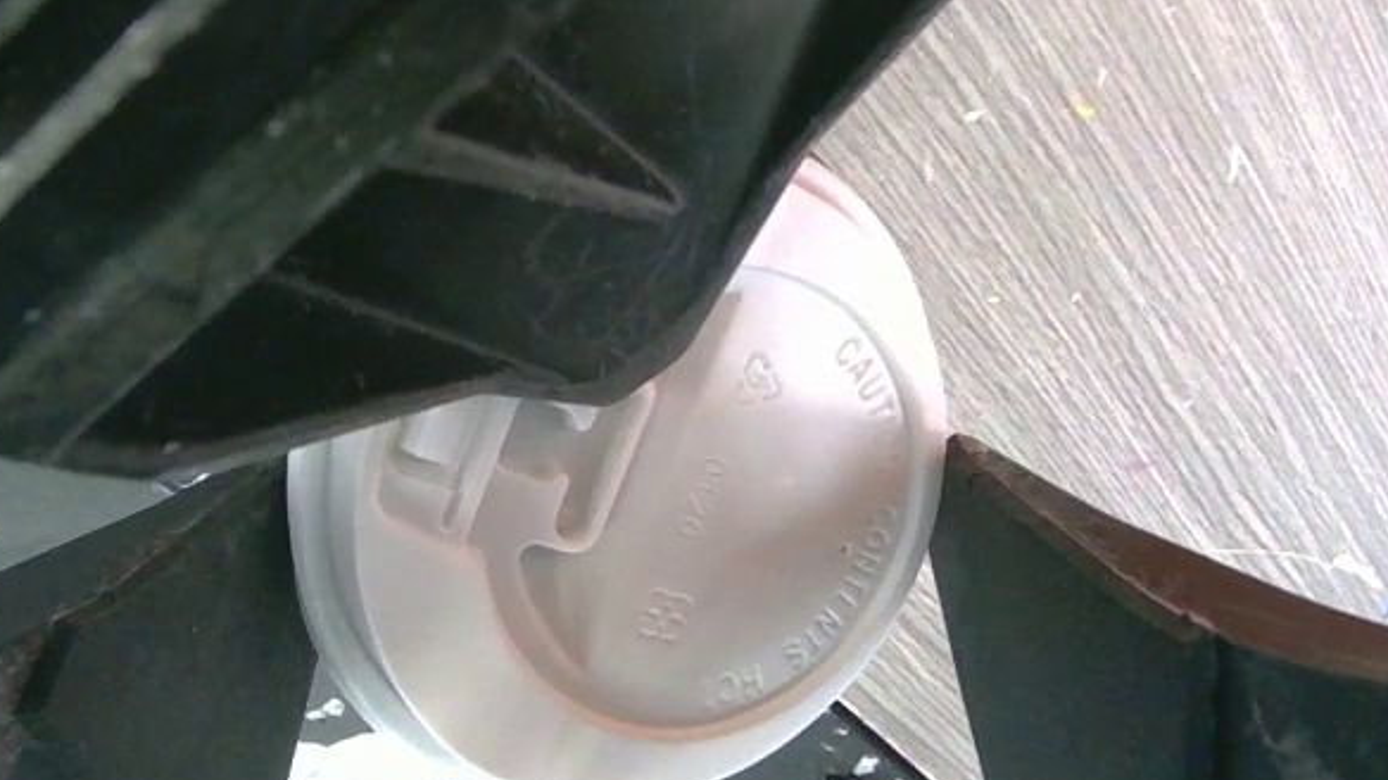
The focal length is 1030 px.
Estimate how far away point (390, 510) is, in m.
0.107
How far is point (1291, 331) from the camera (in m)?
0.289
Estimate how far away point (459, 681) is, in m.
0.110
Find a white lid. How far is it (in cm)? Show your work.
Location: (607, 581)
Edge pixels: (355, 702), (939, 374)
Span in the image = sqrt((939 - 355)**2 + (702 - 374)**2) = 670 px
Actual span ~ 8.3 cm
Depth = focal length * actual span / span in the image = 1030 * 8.3 / 670 = 12.8 cm
